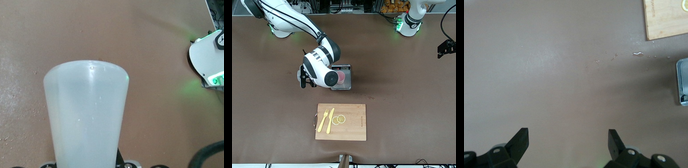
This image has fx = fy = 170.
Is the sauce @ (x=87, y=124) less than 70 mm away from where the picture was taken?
no

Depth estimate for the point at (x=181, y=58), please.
578 mm

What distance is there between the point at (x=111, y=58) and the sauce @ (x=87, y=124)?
332 mm

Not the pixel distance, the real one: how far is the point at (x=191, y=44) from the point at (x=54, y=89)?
623 mm

